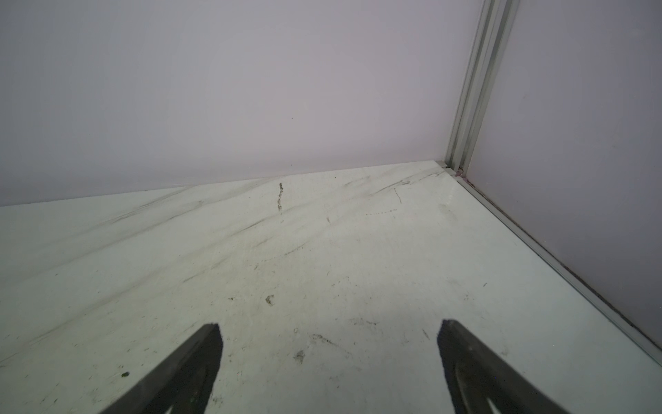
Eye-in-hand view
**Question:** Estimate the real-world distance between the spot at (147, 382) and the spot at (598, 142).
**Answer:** 39.2 cm

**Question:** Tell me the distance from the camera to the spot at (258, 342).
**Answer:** 18.8 cm

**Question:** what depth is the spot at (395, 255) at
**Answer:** 25.4 cm

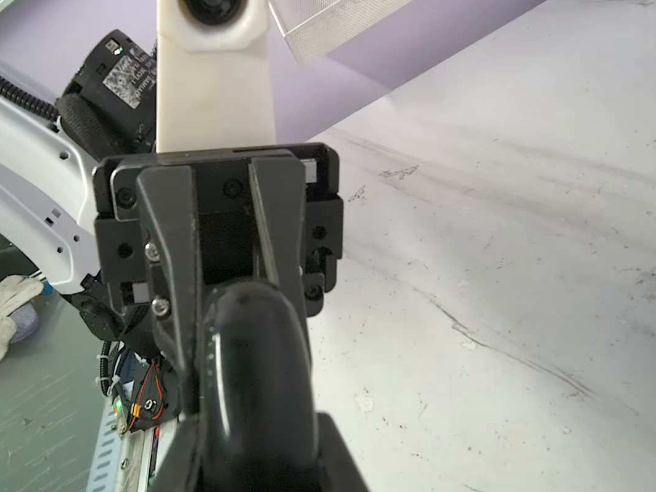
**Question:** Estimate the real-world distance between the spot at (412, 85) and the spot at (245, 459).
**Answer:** 63.0 cm

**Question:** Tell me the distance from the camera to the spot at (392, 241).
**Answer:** 46.0 cm

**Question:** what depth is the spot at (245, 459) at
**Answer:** 7.1 cm

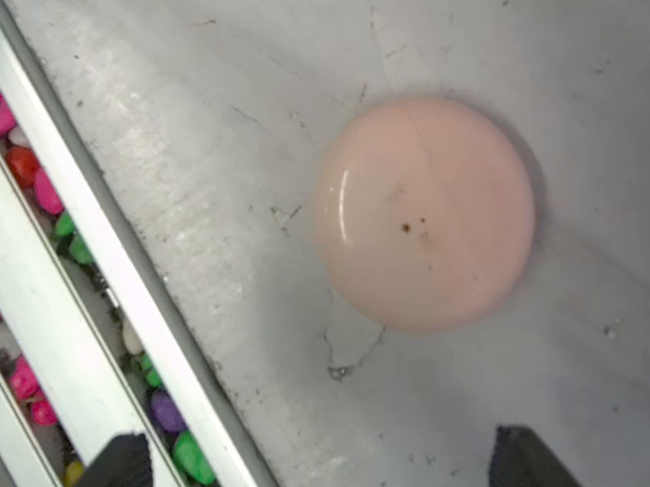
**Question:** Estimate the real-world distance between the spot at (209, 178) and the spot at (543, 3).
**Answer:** 9.2 cm

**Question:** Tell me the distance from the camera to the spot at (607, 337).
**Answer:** 14.7 cm

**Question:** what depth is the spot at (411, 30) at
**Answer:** 13.6 cm

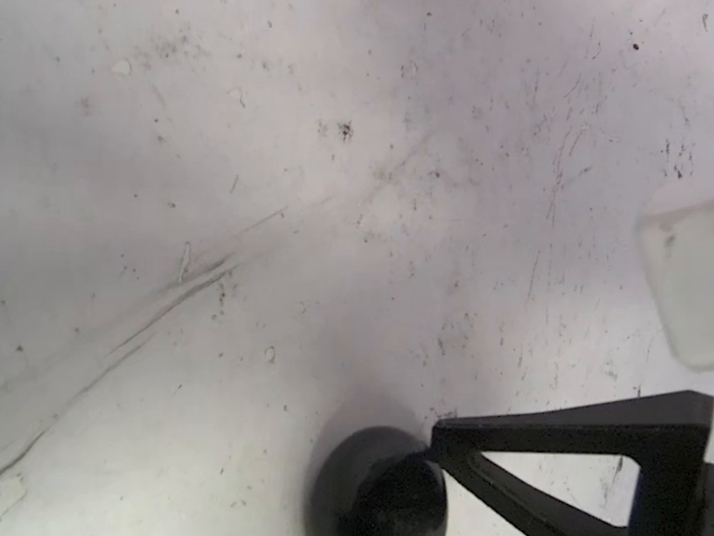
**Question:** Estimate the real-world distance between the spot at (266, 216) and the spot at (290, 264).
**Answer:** 1.6 cm

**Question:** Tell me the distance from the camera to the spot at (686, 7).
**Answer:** 40.6 cm

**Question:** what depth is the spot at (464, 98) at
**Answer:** 24.0 cm

